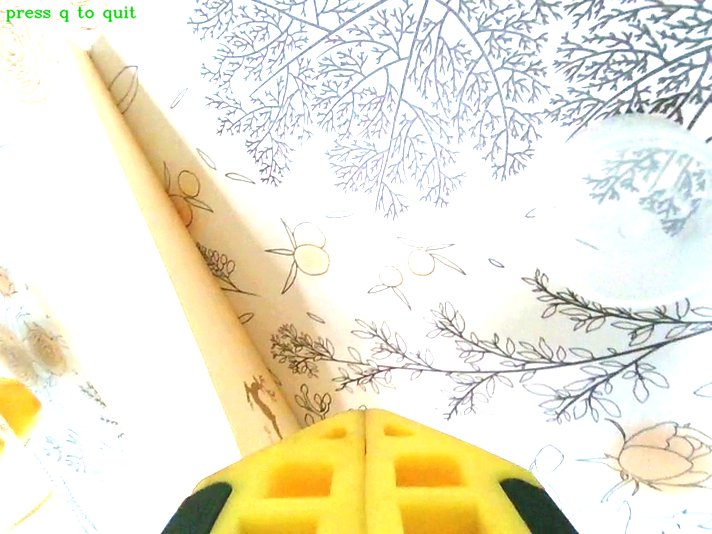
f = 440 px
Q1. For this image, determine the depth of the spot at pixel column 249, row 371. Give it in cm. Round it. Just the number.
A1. 13

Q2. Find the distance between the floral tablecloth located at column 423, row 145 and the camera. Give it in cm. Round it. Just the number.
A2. 9

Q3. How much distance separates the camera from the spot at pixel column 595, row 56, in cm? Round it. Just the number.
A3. 7

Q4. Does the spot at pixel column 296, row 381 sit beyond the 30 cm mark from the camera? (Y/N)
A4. N

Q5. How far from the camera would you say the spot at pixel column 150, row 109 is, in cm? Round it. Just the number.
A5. 12

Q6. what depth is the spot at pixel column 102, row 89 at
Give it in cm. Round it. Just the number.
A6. 12

